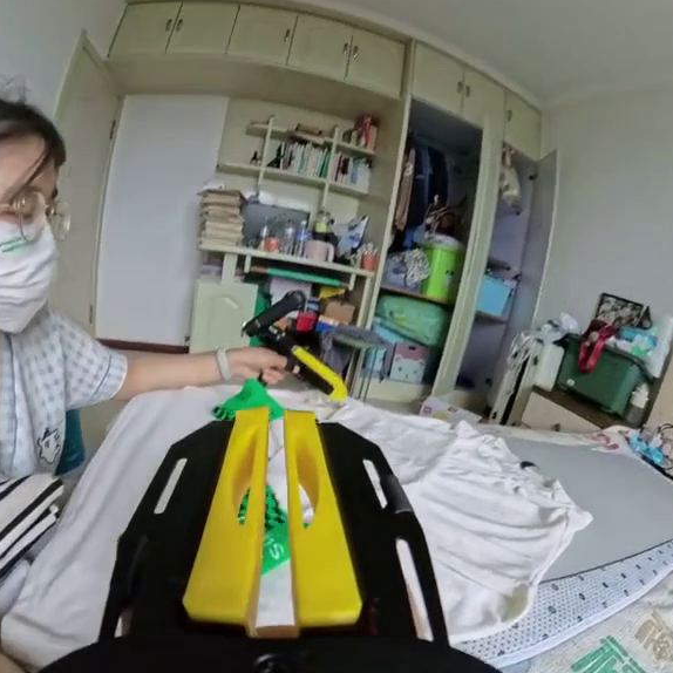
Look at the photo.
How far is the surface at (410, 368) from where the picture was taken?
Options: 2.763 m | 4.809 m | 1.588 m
2.763 m
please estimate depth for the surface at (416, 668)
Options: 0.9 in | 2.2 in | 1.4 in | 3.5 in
1.4 in
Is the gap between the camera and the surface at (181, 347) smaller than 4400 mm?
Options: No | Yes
Yes
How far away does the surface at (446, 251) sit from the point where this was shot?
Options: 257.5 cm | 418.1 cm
257.5 cm
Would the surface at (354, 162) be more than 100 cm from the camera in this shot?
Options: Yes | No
Yes
